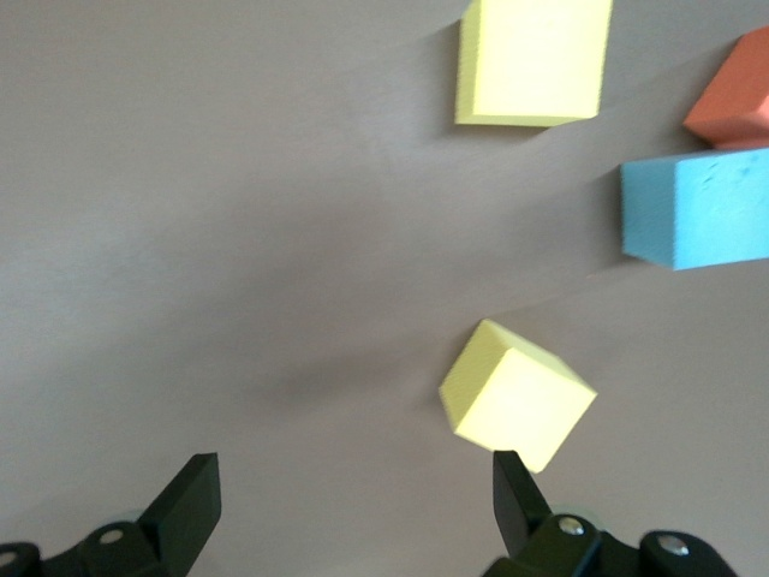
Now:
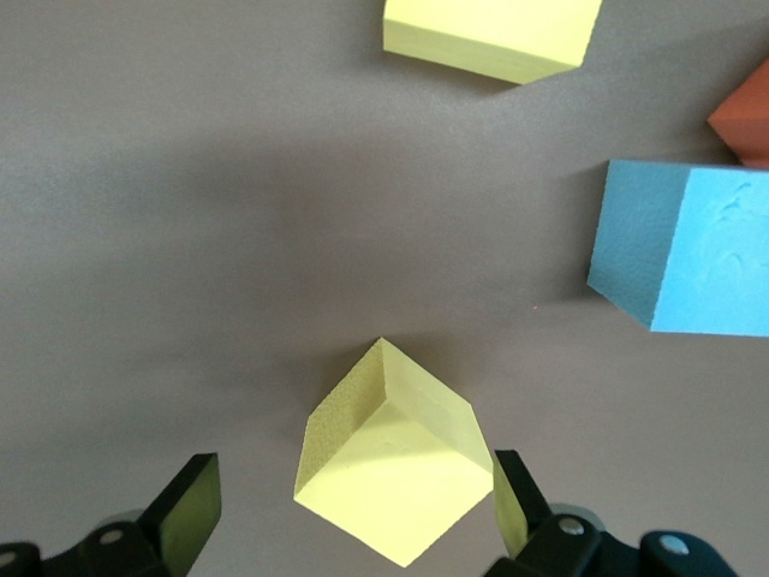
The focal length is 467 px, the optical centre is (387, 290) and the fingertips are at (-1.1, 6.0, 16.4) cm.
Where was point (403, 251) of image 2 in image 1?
[488, 255]
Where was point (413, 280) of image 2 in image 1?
[499, 274]
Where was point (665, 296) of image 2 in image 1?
[679, 245]
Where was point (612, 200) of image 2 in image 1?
[628, 190]
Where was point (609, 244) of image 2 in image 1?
[633, 220]
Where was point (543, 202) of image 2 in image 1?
[581, 201]
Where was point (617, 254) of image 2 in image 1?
[640, 226]
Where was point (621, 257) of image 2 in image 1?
[644, 227]
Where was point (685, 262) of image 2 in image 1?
[688, 220]
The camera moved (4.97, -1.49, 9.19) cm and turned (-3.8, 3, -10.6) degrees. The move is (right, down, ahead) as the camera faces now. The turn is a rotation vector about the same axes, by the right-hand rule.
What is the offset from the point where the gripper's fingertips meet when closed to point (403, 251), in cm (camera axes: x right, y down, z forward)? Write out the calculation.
Match in image 1: (488, 255)
Lens distortion: small
Without the rotation = (488, 255) rotated by (3.8, -3, 10.6) degrees = (471, 241)
Disparity in x = 471 − 403 = 68 px
Pixels from centre = 471 − 387 = 84 px
Depth = (focal length × move right − pixels from centre × move ahead) ÷ disparity = (467 × 4.97 − 84 × 9.19) ÷ 68 = (2320.99 − 771.96) ÷ 68 = 1549.03 ÷ 68 = 22.8 cm
Right of the camera = (x − centre x) × depth ÷ focal length = (403 − 387) × 22.8 ÷ 467 = 0.8 cm
Down from the camera = (y − centre y) × depth ÷ focal length = (251 − 290) × 22.8 ÷ 467 = -1.9 cm
Offset = (right, down, depth) − fingertips = (0.8, -1.9, 22.8) − (-1.1, 6.0, 16.4) = (1.9, -7.9, 6.4) cm
Would closing now pinch that exact spot? no
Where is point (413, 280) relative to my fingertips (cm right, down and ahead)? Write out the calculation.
Match in image 1: (499, 274)
Lens distortion: small
Without the rotation = (499, 274) rotated by (3.8, -3, 10.6) degrees = (478, 262)
Disparity in x = 478 − 413 = 65 px
Pixels from centre = 478 − 387 = 91 px
Depth = (focal length × move right − pixels from centre × move ahead) ÷ disparity = (467 × 4.97 − 91 × 9.19) ÷ 65 = (2320.99 − 836.29) ÷ 65 = 1484.7 ÷ 65 = 22.8 cm
Right of the camera = (x − centre x) × depth ÷ focal length = (413 − 387) × 22.8 ÷ 467 = 1.3 cm
Down from the camera = (y − centre y) × depth ÷ focal length = (280 − 290) × 22.8 ÷ 467 = -0.5 cm
Offset = (right, down, depth) − fingertips = (1.3, -0.5, 22.8) − (-1.1, 6.0, 16.4) = (2.4, -6.5, 6.4) cm
Would closing now pinch that exact spot? no
